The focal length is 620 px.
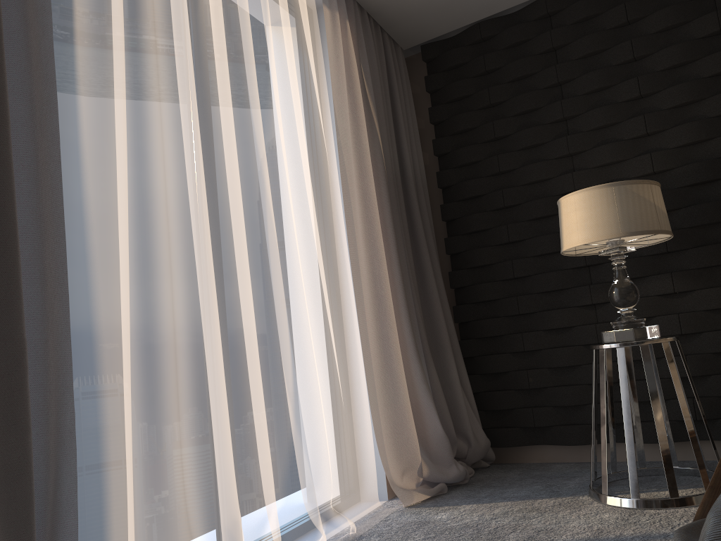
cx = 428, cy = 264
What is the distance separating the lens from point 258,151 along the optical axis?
218cm

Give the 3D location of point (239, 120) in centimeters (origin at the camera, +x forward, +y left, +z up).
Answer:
(218, 67, 51)

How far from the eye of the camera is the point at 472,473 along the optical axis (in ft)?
10.5

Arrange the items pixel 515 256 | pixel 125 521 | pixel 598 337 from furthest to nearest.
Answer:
pixel 515 256, pixel 598 337, pixel 125 521

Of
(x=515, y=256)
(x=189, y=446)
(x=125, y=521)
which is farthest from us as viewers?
(x=515, y=256)

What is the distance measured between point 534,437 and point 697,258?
4.09 feet

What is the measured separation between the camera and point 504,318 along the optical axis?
3407mm

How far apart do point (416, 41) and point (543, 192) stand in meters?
1.24

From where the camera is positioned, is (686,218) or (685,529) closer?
(685,529)

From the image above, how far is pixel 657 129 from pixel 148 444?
8.54ft

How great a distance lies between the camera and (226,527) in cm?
174

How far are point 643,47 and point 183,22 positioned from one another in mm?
2220

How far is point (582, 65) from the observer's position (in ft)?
10.8

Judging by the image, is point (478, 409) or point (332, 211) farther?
point (478, 409)

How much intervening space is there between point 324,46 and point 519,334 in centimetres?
183

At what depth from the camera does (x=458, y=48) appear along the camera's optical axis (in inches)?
143

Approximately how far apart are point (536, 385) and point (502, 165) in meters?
1.21

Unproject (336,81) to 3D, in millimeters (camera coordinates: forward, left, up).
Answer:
(2886, 426, 852)

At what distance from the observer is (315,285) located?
2.46 metres

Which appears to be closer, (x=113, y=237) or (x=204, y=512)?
(x=113, y=237)

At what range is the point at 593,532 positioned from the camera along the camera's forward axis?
2079 millimetres

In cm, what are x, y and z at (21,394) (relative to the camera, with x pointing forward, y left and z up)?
(110, 72, -23)

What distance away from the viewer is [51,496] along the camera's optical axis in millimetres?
1192
